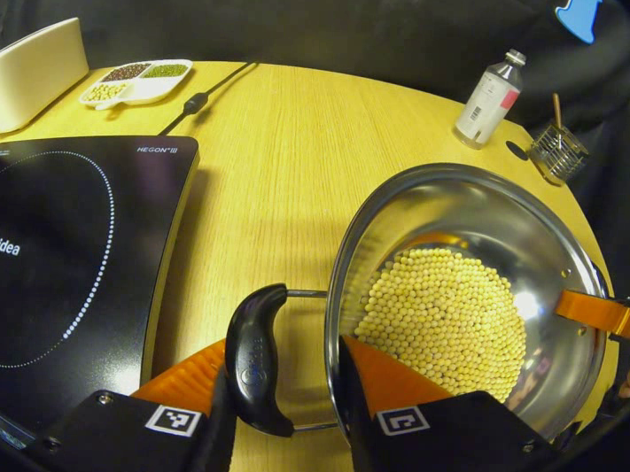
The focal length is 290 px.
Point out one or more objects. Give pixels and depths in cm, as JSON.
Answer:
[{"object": "curved black handle", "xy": [255, 359], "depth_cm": 10.2}, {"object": "flat black cooktop", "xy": [50, 260], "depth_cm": 12.0}, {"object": "shiny steel pot", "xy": [467, 287], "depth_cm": 22.0}]

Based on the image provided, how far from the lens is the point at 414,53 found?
37.1cm

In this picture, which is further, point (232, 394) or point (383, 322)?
point (383, 322)

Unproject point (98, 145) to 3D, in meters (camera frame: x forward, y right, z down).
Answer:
(0.177, -0.183, -0.085)

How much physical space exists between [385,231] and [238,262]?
108 millimetres

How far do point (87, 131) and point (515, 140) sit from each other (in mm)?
713

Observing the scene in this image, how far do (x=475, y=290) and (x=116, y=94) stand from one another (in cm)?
49.6

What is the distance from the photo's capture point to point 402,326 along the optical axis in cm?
19.4

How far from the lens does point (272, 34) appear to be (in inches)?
13.59

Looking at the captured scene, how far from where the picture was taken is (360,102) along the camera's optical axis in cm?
36.4

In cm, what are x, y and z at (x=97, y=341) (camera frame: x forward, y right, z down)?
(10.7, -11.2, 6.7)

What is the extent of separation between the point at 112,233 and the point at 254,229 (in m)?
0.109

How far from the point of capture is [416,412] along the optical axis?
68 millimetres

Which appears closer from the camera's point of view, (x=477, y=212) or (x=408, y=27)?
(x=477, y=212)

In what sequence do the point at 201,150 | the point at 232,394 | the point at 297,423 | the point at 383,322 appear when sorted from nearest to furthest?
1. the point at 232,394
2. the point at 297,423
3. the point at 383,322
4. the point at 201,150

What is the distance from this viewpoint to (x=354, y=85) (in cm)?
39.4

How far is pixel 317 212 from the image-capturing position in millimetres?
241

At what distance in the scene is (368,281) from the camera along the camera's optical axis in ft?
0.659
